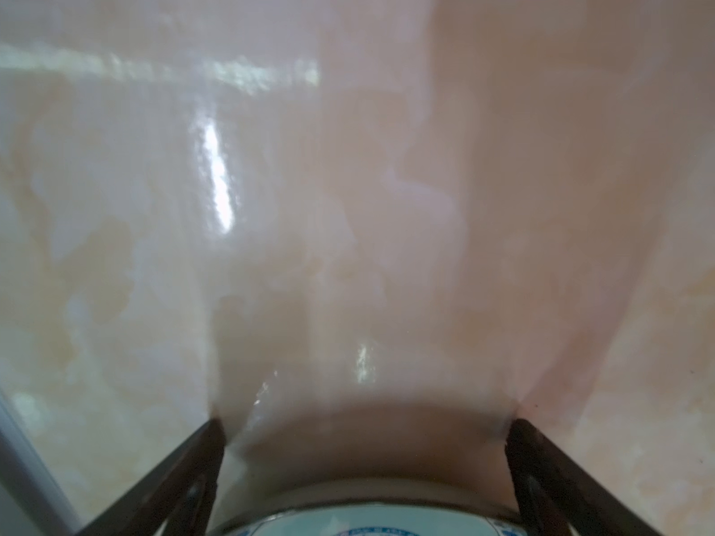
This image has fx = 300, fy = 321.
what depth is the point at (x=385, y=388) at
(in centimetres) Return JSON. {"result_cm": 8.8}
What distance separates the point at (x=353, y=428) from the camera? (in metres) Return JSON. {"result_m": 0.096}
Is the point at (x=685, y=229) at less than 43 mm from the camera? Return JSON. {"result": false}
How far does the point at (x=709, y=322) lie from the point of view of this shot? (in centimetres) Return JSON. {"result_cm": 7.8}
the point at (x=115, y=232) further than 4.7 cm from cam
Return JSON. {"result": true}
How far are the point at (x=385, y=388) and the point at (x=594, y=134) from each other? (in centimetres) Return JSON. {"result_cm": 7.6}
